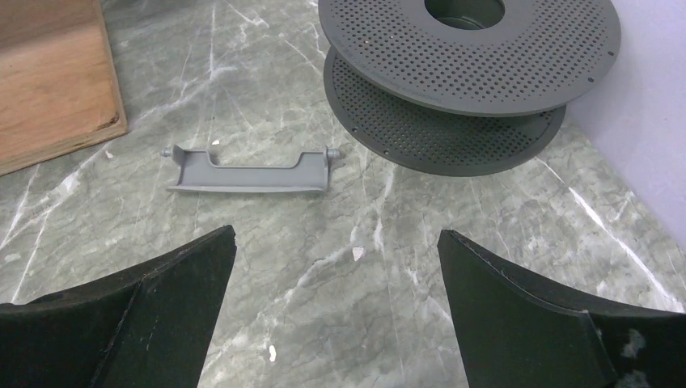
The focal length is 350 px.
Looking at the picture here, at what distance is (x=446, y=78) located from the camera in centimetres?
20.2

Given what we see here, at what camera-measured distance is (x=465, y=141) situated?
25.4 centimetres

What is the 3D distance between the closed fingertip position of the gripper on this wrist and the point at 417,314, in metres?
0.086

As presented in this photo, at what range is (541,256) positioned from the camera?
0.719ft

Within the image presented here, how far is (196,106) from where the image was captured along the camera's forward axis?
10.90 inches

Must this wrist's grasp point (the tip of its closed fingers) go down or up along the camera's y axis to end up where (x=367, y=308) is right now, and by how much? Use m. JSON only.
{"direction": "down", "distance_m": 0.048}

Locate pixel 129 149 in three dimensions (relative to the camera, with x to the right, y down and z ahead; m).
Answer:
(-0.162, -0.031, 0.256)

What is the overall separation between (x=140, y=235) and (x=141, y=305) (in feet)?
0.536

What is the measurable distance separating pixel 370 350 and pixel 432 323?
39 mm

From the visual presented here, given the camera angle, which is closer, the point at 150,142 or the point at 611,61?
the point at 611,61

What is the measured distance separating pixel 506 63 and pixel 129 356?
0.739 ft

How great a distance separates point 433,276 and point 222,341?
0.416 ft

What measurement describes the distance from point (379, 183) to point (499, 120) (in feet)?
0.343

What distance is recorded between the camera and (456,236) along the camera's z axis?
131mm

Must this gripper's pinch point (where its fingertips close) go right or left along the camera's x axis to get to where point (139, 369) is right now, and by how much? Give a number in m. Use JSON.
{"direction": "left", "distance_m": 0.045}

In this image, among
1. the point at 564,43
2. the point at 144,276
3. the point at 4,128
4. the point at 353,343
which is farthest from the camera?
the point at 4,128

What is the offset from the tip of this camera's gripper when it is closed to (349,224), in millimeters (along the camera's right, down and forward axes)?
(6, 2, 79)

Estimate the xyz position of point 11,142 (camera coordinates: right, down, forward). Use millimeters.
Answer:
(-237, -35, 244)

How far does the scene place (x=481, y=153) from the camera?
0.250 metres

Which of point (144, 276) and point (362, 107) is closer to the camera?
point (144, 276)

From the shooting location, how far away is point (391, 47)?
0.701ft

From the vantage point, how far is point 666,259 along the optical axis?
0.719 feet

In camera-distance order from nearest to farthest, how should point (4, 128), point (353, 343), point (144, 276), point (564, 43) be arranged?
point (144, 276) < point (353, 343) < point (564, 43) < point (4, 128)

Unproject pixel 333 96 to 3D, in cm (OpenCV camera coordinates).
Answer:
(-1.2, -7.6, 27.8)

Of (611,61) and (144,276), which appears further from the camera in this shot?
(611,61)

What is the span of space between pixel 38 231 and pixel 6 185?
5.0 cm

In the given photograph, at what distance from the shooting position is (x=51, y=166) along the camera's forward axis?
0.248 m
